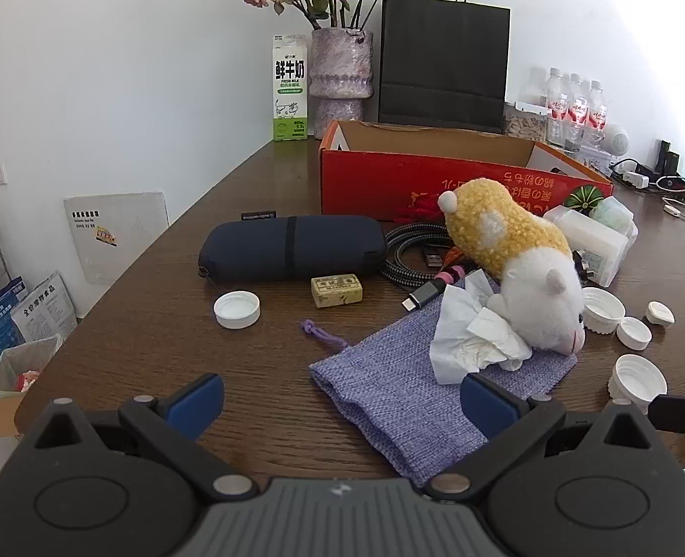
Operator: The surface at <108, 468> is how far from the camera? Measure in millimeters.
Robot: 54mm
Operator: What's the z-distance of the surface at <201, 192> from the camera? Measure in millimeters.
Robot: 937mm
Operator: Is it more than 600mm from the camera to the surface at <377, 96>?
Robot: yes
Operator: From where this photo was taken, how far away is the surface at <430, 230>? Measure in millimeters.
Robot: 324mm
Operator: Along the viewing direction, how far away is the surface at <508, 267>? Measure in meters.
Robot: 0.22m
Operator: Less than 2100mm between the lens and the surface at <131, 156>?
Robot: yes
